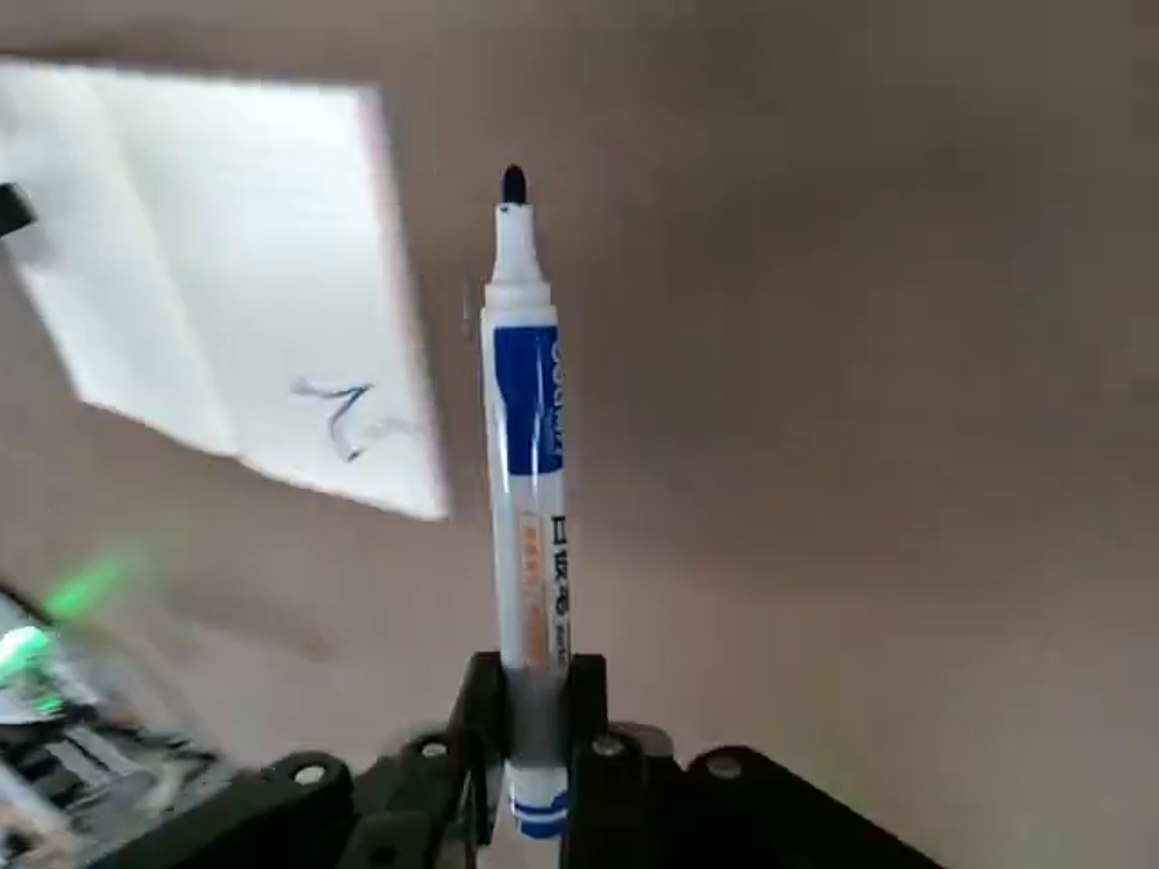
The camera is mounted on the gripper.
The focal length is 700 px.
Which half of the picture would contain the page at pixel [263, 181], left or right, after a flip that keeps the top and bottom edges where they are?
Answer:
right
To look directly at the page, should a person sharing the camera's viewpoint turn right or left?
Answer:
left
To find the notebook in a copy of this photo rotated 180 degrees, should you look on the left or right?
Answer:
right
